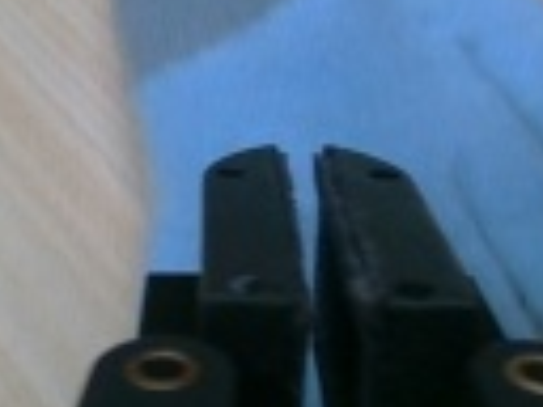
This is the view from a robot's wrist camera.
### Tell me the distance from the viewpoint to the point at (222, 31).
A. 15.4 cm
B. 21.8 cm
A.

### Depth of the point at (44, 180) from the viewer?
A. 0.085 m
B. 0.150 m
B.

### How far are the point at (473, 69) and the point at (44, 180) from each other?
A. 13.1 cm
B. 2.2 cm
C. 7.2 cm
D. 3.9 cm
C.

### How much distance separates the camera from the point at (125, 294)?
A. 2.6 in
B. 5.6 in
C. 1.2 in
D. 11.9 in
B.

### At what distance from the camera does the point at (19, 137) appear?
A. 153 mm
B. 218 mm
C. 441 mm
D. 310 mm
A.

